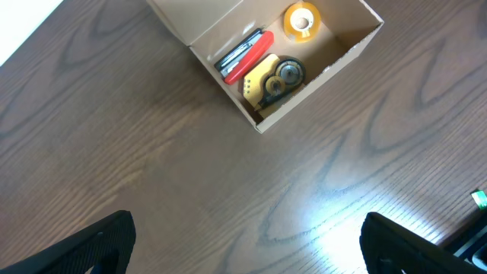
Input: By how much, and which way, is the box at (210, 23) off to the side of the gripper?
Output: 0.044 m left
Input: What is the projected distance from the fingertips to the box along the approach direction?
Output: 0.268 m
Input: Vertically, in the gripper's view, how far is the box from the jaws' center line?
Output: 0.064 m up
